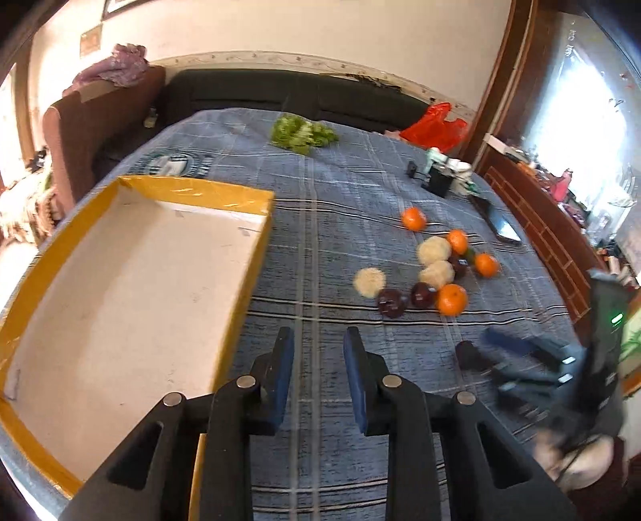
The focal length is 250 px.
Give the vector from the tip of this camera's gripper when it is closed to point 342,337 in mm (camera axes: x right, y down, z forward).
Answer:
(20, 23, 73)

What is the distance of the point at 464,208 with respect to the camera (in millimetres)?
422

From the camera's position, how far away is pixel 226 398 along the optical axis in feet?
0.220

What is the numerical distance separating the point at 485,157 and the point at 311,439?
5.460ft

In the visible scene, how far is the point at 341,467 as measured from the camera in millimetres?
129

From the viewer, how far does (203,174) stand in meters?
0.328

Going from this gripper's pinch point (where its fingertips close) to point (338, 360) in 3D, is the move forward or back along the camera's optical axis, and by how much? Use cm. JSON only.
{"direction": "forward", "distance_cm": 5.8}

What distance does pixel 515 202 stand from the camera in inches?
35.51

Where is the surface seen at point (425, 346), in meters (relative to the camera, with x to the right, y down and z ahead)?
(0.102, 0.074, 0.212)

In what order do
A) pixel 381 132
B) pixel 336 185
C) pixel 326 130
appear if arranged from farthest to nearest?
pixel 381 132 → pixel 326 130 → pixel 336 185

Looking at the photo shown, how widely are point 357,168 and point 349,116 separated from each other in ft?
3.678

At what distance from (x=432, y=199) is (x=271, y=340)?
1.187 feet

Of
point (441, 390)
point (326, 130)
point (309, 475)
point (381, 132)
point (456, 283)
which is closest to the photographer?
point (309, 475)

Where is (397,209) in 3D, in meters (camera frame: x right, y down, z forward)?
(0.122, -0.094, 0.362)

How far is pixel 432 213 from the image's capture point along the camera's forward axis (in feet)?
1.253

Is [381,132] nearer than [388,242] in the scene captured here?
No

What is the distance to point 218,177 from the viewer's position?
1.066 ft

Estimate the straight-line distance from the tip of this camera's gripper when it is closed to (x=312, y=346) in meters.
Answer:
0.069

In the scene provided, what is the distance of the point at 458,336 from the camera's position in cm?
22.7

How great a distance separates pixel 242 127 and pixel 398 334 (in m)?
0.528

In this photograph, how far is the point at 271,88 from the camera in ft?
3.785

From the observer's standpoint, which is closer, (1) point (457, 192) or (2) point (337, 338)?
(2) point (337, 338)

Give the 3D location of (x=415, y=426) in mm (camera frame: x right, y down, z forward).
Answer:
(27, 44, 55)

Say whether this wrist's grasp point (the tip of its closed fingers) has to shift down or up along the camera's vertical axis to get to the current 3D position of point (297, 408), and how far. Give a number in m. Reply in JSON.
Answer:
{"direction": "down", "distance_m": 0.065}

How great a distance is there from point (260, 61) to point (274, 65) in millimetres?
108

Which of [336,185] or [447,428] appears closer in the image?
[447,428]
